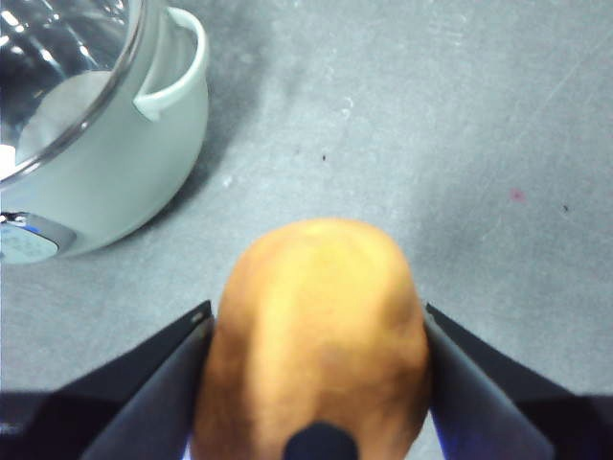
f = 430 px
- How far from the camera would you say the orange-brown potato at (321,327) is? Roughly is fine. Say it as you would aloud.
- ninety-one millimetres
- I'd like the distance from the camera to the point at (108,155). Roughly is fine. Say it as you would aloud.
- two hundred seventy-one millimetres
- The point at (204,429) — depth? Roughly is fine. Say it as you would aloud.
- one hundred one millimetres
